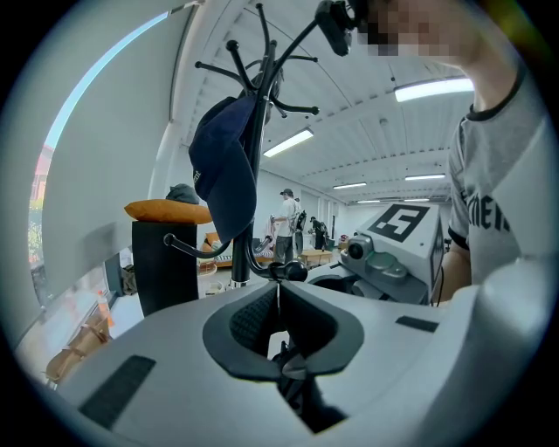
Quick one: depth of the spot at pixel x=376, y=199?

About 440 cm

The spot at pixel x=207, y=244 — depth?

About 262 cm

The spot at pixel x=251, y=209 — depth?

About 17 cm

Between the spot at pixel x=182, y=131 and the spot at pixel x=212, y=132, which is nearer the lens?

The spot at pixel x=212, y=132

